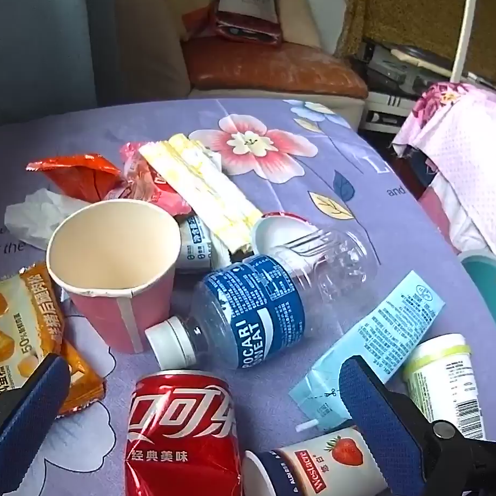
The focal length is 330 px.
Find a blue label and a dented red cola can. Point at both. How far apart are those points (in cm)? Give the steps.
Blue label: at (254, 292), depth: about 18.3 cm
Dented red cola can: at (182, 458), depth: about 13.9 cm
Difference in the image plane: about 8.6 cm
Depth difference = 18.3 - 13.9 = 4.4 cm
Straight-line distance = sqrt(difference in the image plane^2 + depth difference^2) = sqrt(8.6^2 + 4.4^2) = 9.7 cm
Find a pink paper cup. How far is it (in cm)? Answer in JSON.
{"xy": [116, 251], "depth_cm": 20.8}
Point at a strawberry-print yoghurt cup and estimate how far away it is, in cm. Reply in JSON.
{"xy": [302, 485], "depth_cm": 12.4}
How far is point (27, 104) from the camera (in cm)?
48.3
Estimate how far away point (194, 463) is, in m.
0.137
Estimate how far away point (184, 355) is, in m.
0.184
